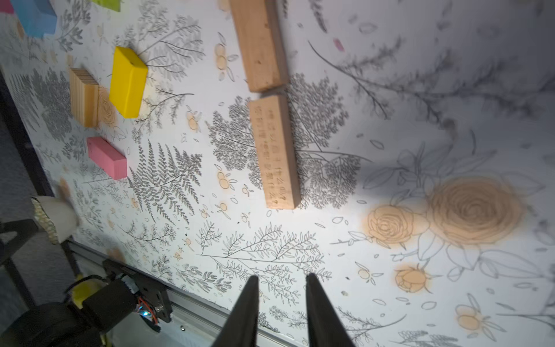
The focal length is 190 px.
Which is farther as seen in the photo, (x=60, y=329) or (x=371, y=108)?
(x=60, y=329)

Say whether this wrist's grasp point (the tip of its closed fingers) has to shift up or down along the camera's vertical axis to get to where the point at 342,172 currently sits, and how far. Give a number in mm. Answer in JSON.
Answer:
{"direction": "up", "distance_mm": 52}

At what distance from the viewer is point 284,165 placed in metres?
0.14

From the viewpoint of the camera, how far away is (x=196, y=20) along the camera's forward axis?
15.2cm

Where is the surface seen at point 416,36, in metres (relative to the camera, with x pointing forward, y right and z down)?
(0.098, 0.069, -0.065)

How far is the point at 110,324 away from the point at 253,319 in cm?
38.3

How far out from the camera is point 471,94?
95mm

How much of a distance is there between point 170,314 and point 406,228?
1.254 feet

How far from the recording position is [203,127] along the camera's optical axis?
0.18 meters

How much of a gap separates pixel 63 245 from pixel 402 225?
747 mm

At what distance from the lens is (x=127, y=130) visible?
0.24 meters

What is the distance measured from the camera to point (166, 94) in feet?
0.62

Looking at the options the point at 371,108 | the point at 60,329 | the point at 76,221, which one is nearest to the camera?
the point at 371,108

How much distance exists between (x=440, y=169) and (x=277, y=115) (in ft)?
0.32

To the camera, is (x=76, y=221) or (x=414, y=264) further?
(x=76, y=221)

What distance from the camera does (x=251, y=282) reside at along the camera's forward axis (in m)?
0.09

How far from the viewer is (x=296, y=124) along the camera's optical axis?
5.44 inches

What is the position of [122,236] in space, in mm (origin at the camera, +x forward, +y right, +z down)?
(331, -270, 98)

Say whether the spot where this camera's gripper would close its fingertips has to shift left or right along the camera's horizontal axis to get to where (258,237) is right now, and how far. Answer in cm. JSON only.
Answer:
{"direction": "left", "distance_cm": 2.1}

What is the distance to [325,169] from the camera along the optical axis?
0.14m

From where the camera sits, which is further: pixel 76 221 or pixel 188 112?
pixel 76 221

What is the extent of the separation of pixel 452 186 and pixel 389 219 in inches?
1.48

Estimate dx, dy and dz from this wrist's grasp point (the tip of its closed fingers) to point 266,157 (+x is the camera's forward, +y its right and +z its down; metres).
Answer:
(0.045, -0.010, -0.063)

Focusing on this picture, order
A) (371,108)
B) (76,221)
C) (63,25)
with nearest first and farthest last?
(371,108) → (63,25) → (76,221)

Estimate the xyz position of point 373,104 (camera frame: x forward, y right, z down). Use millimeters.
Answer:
(114, 54, -39)

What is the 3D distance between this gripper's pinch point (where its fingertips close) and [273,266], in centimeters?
9.8

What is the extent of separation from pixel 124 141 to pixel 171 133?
9.5 centimetres
